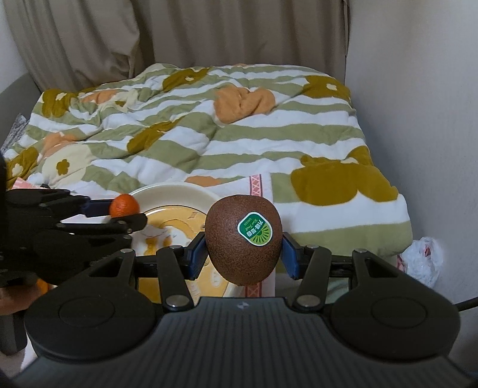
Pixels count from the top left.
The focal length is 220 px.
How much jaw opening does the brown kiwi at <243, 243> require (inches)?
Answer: 1.7 inches
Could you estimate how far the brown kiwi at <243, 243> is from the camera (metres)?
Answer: 0.116 metres
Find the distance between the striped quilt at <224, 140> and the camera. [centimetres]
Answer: 68.0 centimetres
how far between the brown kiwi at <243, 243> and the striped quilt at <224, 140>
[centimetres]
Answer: 59.1 centimetres
